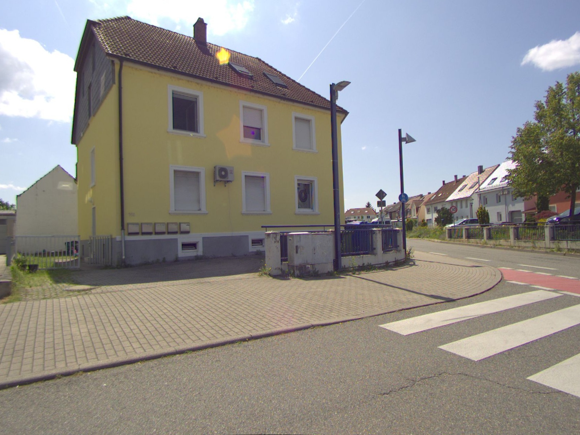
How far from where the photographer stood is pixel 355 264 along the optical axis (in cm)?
1149

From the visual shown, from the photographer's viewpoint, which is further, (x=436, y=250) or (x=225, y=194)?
(x=436, y=250)

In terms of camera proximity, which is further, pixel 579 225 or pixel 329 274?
pixel 579 225

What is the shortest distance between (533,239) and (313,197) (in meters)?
12.7

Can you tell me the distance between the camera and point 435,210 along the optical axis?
72.7 m

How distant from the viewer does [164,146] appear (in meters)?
13.5

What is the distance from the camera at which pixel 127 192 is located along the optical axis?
12.6 meters

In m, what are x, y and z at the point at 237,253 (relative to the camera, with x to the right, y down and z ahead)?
(-2.13, 1.41, 14.29)

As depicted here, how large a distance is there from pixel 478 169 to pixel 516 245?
57.1m

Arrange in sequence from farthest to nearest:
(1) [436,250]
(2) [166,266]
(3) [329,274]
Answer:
(1) [436,250] → (2) [166,266] → (3) [329,274]

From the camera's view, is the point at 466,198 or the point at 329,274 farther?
the point at 466,198

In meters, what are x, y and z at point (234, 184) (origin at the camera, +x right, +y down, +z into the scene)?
(-2.42, -1.38, 15.38)

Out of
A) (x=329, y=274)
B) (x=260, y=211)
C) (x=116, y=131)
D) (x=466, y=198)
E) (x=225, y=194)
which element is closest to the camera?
(x=329, y=274)

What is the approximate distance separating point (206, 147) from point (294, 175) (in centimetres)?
470

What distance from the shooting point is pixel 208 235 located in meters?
14.4

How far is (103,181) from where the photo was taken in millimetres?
13538

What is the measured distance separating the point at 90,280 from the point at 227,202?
7.88 meters

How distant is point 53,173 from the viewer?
80.2 ft

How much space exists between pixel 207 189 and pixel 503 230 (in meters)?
21.1

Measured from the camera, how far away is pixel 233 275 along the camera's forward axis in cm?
900

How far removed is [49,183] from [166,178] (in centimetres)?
1627

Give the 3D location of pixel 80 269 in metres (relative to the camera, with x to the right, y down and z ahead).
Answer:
(-6.56, 1.55, 10.82)

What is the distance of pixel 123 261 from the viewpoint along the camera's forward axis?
1223cm
